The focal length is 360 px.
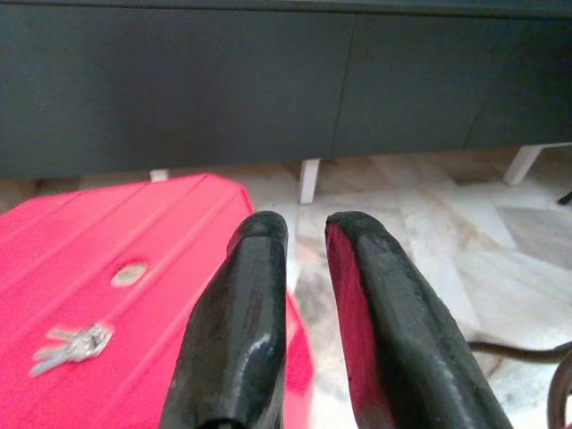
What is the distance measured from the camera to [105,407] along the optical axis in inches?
8.89

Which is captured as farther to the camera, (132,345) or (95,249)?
(95,249)

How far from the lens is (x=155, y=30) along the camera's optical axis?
2.017 feet

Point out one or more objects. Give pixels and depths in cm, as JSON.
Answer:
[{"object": "keys", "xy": [70, 347], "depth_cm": 25.0}]

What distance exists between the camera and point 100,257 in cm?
31.4

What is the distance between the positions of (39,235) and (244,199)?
0.193 meters

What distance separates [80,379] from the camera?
0.777ft

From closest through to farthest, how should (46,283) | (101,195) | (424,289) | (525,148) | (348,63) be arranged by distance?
(424,289) → (46,283) → (101,195) → (348,63) → (525,148)

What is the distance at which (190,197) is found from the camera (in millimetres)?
385

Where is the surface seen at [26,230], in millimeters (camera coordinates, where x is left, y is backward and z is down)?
(238, -334, 18)

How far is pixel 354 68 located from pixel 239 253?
0.754m

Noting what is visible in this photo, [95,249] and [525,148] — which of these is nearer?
[95,249]

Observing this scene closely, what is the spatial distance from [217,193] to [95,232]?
12.5cm

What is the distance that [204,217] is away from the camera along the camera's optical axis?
1.188 ft

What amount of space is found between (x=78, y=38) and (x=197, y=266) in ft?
1.673

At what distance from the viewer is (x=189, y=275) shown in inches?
12.04

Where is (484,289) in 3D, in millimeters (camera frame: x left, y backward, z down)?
(-486, -870, 191)

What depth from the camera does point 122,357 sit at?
0.249 meters
